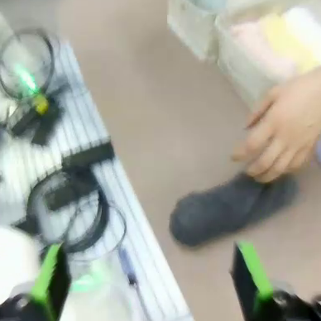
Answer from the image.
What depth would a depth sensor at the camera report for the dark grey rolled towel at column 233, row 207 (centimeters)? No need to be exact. 43 centimetres
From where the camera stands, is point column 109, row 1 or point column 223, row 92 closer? Point column 223, row 92
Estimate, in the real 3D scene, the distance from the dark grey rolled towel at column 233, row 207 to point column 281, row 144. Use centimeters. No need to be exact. 12 centimetres
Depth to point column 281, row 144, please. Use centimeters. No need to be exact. 36 centimetres
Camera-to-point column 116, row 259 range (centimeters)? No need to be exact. 64 centimetres
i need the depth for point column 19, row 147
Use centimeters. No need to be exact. 85 centimetres
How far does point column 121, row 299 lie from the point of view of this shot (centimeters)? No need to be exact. 58 centimetres
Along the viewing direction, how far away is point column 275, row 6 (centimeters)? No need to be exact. 57 centimetres
